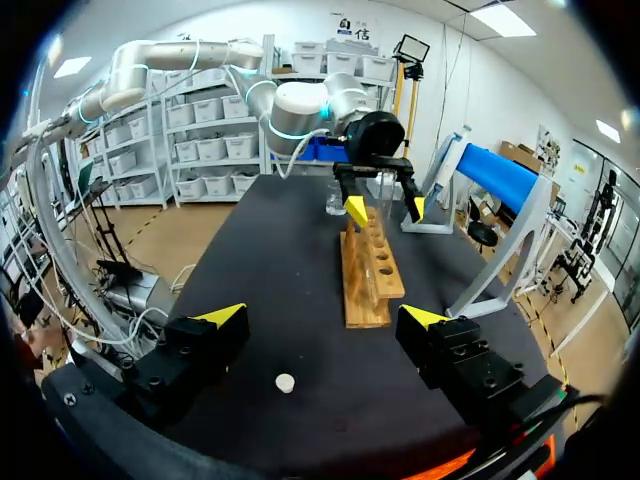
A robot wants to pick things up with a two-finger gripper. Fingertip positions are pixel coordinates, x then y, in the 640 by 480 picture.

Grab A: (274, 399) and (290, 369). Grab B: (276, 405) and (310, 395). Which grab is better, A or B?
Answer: A

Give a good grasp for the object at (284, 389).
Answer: [[270, 390], [302, 380]]

